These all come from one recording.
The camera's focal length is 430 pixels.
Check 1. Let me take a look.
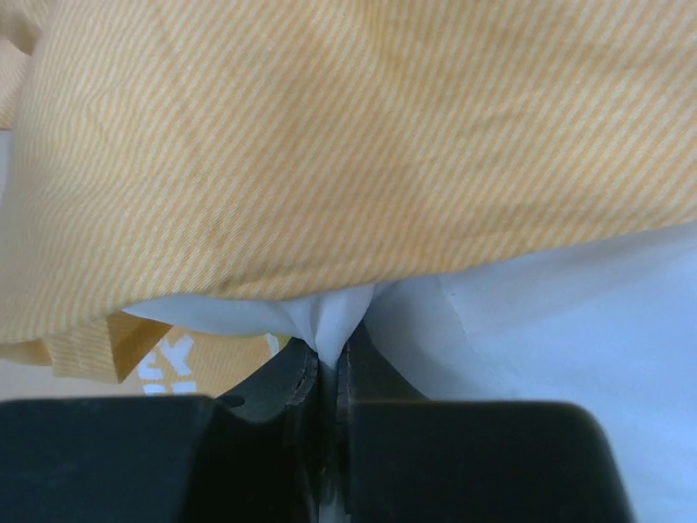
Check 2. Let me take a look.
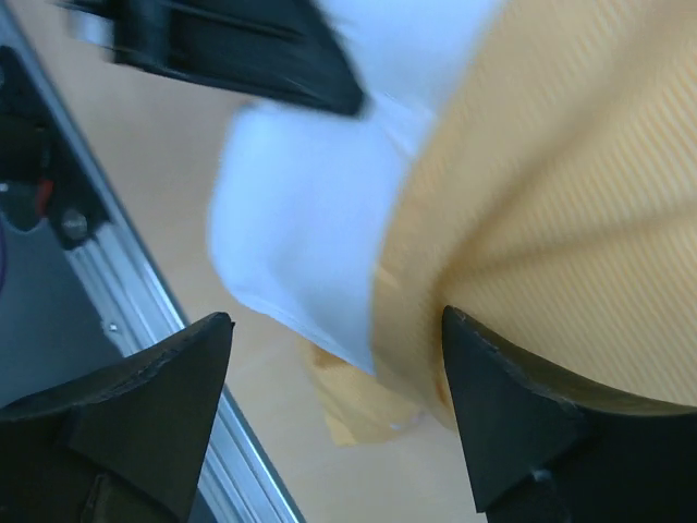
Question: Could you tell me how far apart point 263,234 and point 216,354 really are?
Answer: Just about 7.2cm.

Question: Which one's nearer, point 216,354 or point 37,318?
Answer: Point 216,354 sits closer.

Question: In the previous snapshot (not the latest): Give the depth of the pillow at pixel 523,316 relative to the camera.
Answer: Its depth is about 11.2cm.

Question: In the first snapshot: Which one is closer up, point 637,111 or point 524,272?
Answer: That's point 637,111.

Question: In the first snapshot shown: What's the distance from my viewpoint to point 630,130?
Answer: Looks like 8.6cm.

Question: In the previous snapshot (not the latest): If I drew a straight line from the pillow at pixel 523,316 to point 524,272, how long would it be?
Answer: It comes to 1.2cm.

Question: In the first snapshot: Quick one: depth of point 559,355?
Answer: It's 11.2cm away.

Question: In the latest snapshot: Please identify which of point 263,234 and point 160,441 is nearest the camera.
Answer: Point 160,441 is nearer.

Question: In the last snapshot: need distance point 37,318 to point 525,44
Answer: That's roughly 52.6cm.

